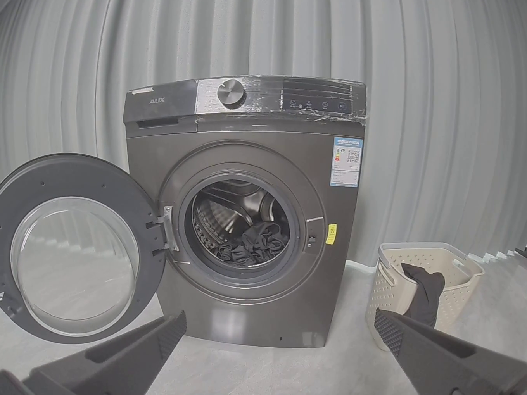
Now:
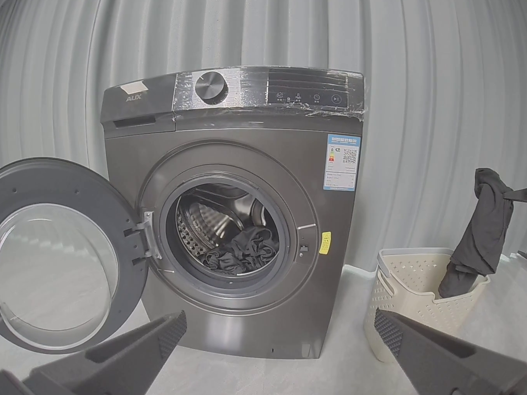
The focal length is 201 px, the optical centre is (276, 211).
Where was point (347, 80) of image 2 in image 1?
[351, 89]
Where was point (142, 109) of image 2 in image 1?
[165, 111]
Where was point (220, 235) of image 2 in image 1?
[229, 231]
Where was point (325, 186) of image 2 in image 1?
[332, 183]
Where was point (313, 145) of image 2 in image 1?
[321, 146]
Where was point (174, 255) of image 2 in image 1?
[191, 247]
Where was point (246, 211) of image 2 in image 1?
[255, 207]
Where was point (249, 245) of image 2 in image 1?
[258, 239]
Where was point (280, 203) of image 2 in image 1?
[291, 198]
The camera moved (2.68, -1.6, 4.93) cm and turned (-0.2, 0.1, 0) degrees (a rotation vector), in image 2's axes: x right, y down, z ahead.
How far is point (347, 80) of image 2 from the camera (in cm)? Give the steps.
In image 1: (351, 89)
Lens distortion: too large to triangulate
Depth by eye ~ 33.1 cm
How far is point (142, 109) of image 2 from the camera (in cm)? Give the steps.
In image 1: (165, 111)
Lens distortion: too large to triangulate
Depth by eye ~ 35.1 cm
